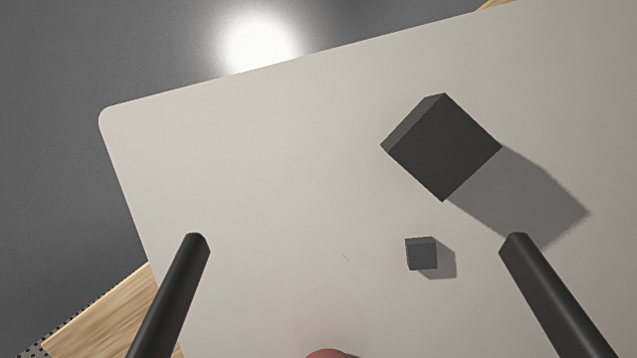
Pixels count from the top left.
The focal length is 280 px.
> the block @ (440, 145) further than 30 cm from cam
Answer yes or no.
no
> In this picture, how far from the camera is point (5, 183)? I need it in centimetres.
115.7
> Find the depth of point (88, 193). I need it in centimetres.
112.0
> I'm trying to tell which is farther from the camera, point (561, 8) or point (167, 60).
point (167, 60)
> Which one is closer up, point (195, 333) or point (118, 268)?
point (195, 333)
> Estimate how far from the lens point (435, 216) is. I need it in centimetres.
18.6
